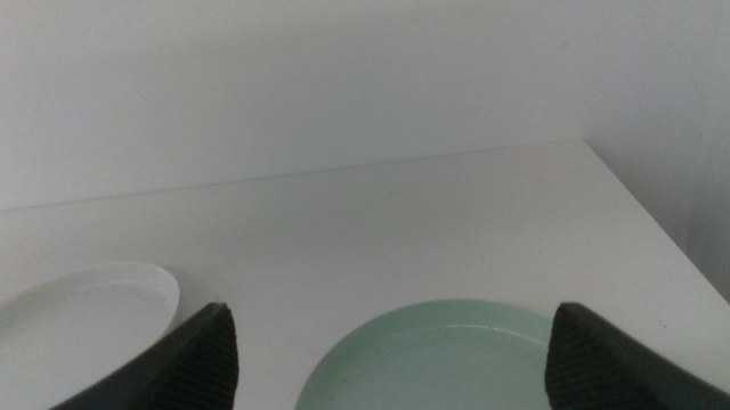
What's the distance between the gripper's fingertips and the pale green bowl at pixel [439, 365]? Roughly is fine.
About 23 centimetres from the pale green bowl at pixel [439, 365].
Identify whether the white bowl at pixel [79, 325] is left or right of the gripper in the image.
That's left.
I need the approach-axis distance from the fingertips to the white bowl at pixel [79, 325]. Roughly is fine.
I'd say 27 centimetres.
